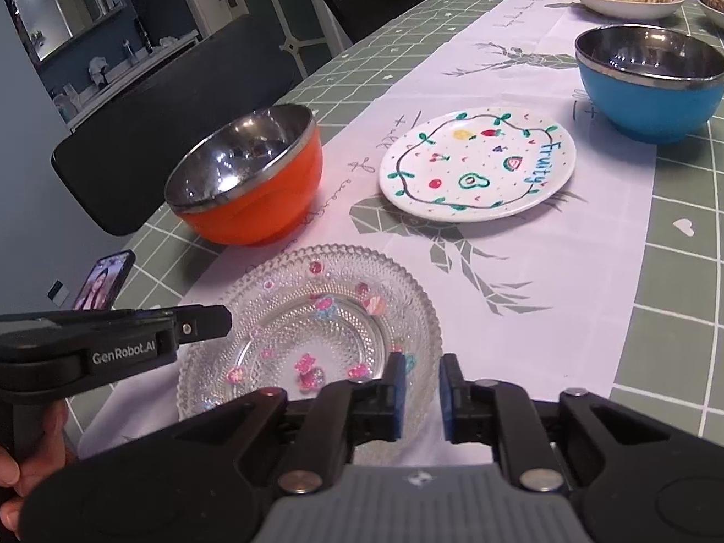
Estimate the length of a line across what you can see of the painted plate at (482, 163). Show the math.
Real size ≈ 14.3 cm
Edges: (379, 177), (575, 152)
Size in pixels = √((575 - 379)² + (177 - 152)²) = 198 px
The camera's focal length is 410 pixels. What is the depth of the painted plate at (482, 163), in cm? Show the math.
Depth = focal length × real size / size in pixels = 410 × 14.3 / 198 = 29.6 cm
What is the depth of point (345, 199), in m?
0.313
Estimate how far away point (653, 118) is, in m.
0.245
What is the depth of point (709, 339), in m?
0.168
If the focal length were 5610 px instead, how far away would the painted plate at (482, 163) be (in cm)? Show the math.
Depth = focal length × real size / size in pixels = 5610 × 14.3 / 198 = 405.2 cm
